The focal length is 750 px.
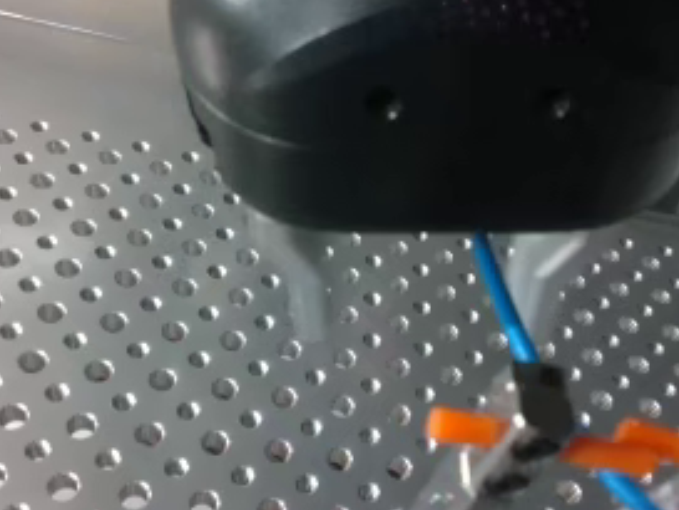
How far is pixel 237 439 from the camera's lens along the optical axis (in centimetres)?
24.0

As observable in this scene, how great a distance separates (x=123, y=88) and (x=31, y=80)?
0.037 meters

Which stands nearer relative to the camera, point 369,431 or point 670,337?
point 369,431

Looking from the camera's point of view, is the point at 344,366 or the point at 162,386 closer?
the point at 162,386

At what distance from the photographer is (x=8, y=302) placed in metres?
0.256

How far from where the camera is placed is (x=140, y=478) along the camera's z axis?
0.740ft

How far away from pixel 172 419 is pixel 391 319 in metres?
0.091

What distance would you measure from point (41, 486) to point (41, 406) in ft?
0.085

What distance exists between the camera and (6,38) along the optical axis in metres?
0.346

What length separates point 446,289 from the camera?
304 millimetres

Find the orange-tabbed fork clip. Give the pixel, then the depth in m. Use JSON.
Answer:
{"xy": [590, 451], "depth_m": 0.072}

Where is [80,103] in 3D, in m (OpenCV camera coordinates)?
(-0.109, -0.064, 0.329)

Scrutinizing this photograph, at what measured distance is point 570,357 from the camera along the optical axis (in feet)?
0.960

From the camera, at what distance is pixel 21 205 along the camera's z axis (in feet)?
0.935

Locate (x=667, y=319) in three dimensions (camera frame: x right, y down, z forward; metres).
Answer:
(0.141, 0.028, 0.318)

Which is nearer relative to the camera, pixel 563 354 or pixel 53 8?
pixel 563 354

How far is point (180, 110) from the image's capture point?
1.116 ft

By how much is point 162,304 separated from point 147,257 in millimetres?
22
